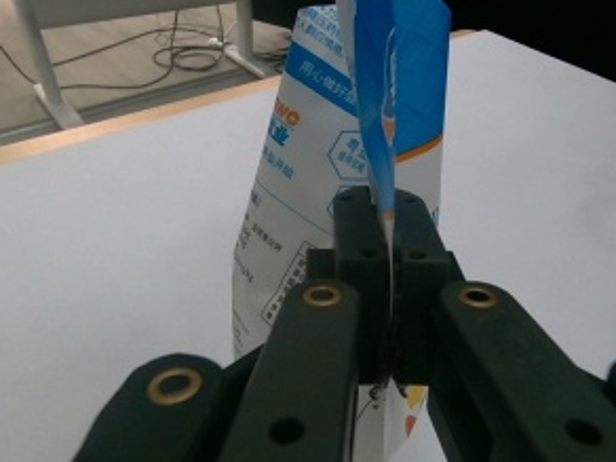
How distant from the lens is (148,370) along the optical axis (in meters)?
0.065

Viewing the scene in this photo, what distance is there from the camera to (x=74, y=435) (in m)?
0.187

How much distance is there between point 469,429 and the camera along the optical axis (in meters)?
0.071

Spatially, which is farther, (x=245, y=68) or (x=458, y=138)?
(x=245, y=68)

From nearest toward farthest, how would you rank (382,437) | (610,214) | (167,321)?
(382,437)
(167,321)
(610,214)

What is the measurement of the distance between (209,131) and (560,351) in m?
0.330

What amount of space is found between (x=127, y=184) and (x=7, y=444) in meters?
0.165

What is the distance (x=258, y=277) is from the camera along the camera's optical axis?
16.2cm

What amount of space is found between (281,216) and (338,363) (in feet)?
0.294

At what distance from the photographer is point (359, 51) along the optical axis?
0.091 m

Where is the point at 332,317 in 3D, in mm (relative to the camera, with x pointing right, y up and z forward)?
(4, -14, 72)

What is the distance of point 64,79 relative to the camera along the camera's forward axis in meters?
1.778

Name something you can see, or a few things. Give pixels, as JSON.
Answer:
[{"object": "pouch", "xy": [361, 144]}]

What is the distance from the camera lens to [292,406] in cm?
5.5

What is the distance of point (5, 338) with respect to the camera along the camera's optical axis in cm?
21.7

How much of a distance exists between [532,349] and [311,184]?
87mm

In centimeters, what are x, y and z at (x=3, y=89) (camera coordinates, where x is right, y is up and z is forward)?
(-105.7, 49.2, 168.1)

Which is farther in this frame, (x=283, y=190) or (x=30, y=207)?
(x=30, y=207)
